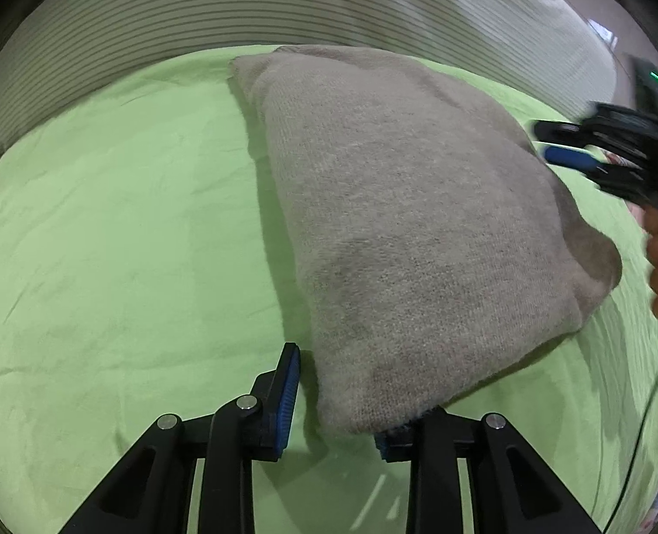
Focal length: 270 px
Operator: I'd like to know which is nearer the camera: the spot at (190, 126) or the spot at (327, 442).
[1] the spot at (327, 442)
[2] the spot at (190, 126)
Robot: 1
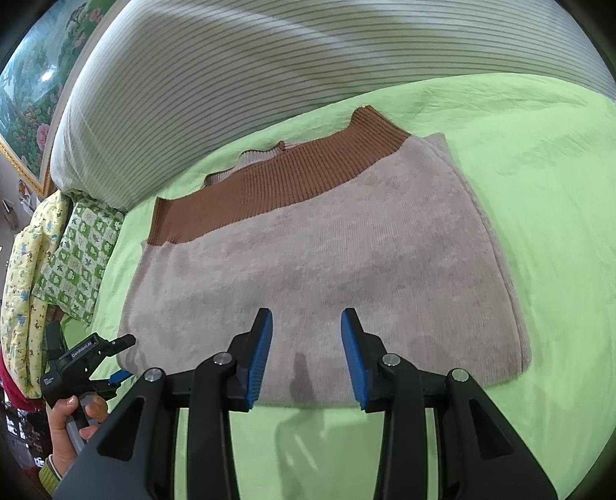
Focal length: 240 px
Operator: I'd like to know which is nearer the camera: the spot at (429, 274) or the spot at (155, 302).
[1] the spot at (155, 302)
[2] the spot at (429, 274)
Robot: 2
